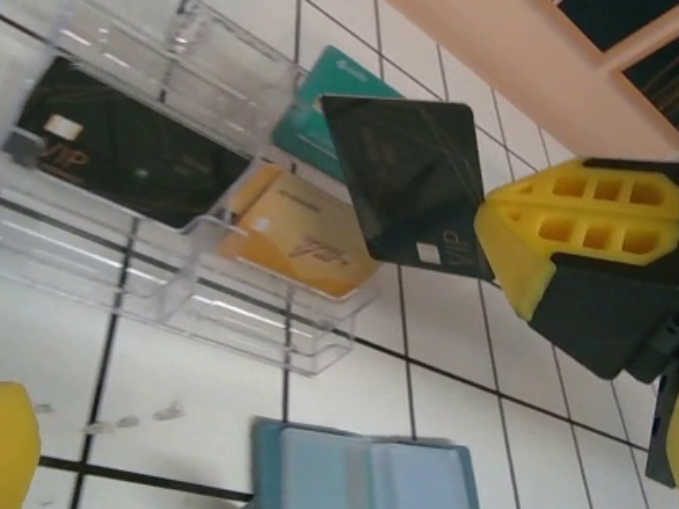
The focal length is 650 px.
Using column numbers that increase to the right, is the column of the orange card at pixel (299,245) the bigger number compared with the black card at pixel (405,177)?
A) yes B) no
B

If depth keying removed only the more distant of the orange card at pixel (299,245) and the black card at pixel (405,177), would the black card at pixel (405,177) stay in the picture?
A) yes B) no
A

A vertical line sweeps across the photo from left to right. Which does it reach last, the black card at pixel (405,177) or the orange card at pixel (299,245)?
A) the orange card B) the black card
B

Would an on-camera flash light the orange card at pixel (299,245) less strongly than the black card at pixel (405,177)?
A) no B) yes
B

